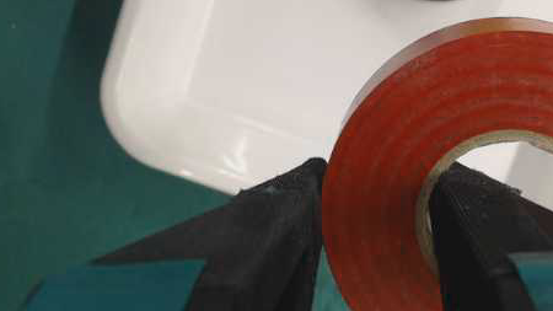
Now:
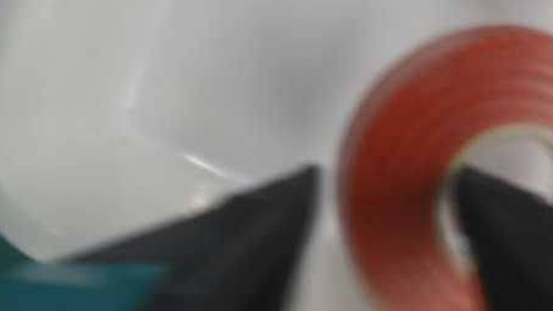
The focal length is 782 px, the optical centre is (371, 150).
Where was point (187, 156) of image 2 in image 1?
[219, 110]
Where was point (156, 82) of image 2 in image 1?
[200, 70]
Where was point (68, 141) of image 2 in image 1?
[156, 101]
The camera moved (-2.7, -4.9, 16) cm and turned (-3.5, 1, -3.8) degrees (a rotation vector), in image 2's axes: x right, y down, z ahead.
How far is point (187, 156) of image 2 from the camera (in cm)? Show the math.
Match in image 1: (219, 110)
Lens distortion: small
Corrected for the turn = (219, 110) rotated by (3.5, -1, 3.8) degrees = (209, 51)
Parallax in y = 51 - 156 = -105 px
Pixels from centre = 51 - 150 = -99 px
Depth = (focal length * move down - pixels from centre * move ahead) / parallax = (782 * (-4.9) - (-99) * 16) / (-105) = (-3831.8 - (-1584)) / (-105) = -2247.8 / (-105) = 21.4 cm
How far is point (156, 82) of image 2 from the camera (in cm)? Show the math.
Match in image 1: (200, 70)
Lens distortion: small
Corrected for the turn = (200, 70) rotated by (3.5, -1, 3.8) degrees = (191, 9)
Parallax in y = 9 - 82 = -73 px
Pixels from centre = 9 - 150 = -141 px
Depth = (focal length * move down - pixels from centre * move ahead) / parallax = (782 * (-4.9) - (-141) * 16) / (-73) = (-3831.8 - (-2256)) / (-73) = -1575.8 / (-73) = 21.6 cm
